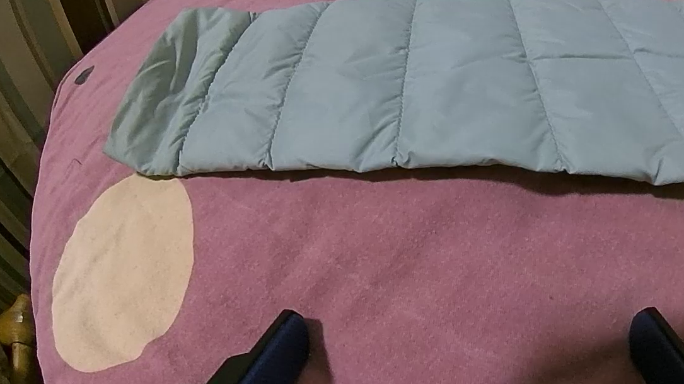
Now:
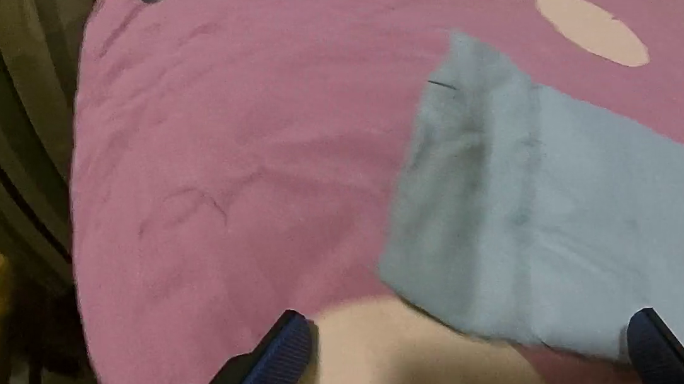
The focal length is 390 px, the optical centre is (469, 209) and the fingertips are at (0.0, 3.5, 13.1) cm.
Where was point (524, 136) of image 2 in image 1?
[217, 48]
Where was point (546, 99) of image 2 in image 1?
[256, 18]
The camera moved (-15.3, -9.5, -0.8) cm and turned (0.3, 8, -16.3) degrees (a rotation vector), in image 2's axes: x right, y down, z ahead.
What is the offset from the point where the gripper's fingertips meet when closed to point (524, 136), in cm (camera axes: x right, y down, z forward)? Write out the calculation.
In image 1: (217, 48)
Lens distortion: too large to triangulate
Depth by eye ≈ 15.8 cm
Right of the camera = (x − centre x) × depth ÷ focal length = (524 − 469) × 15.8 ÷ 390 = 2.2 cm
Down from the camera = (y − centre y) × depth ÷ focal length = (136 − 209) × 15.8 ÷ 390 = -3.0 cm
Offset = (right, down, depth) − fingertips = (2.2, -3.0, 15.8) − (0.0, 3.5, 13.1) = (2.2, -6.5, 2.7) cm
Would closing now pinch that exact spot? no
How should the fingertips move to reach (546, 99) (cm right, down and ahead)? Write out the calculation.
In image 1: (256, 18)
Lens distortion: too large to triangulate
Depth by eye ≈ 18.2 cm
Right of the camera ≈ 3.7 cm
Down from the camera ≈ -5.4 cm
Offset = (right, down, depth) − fingertips = (3.7, -5.4, 18.2) − (0.0, 3.5, 13.1) = (3.7, -8.9, 5.1) cm
Would closing now pinch that exact spot? no
